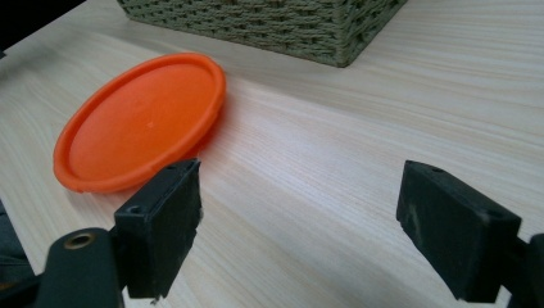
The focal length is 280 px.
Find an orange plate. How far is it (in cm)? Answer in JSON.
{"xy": [146, 118], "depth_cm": 24.2}
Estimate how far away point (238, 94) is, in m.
0.234
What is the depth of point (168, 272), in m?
0.072
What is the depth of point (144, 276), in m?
0.065
